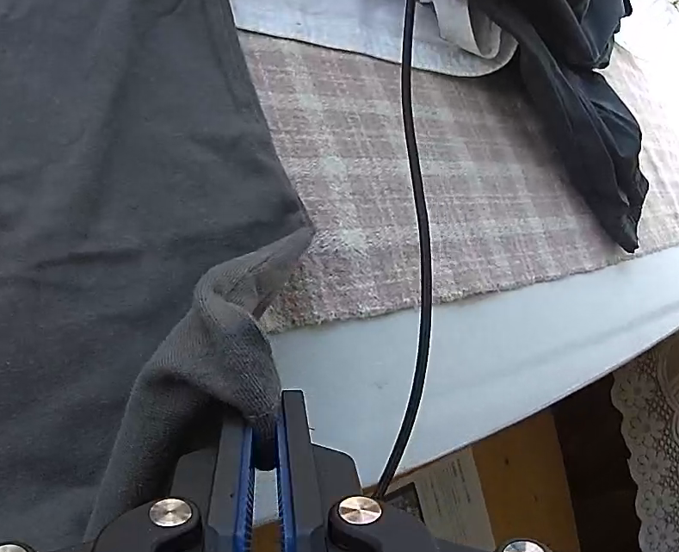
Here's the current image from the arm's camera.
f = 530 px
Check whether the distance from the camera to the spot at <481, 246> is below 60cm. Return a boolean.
True
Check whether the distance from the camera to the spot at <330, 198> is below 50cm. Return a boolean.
True
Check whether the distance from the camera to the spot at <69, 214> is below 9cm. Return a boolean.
False
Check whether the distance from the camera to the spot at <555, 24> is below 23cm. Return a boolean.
False
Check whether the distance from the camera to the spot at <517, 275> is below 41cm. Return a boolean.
True
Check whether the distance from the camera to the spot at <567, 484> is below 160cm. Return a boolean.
True
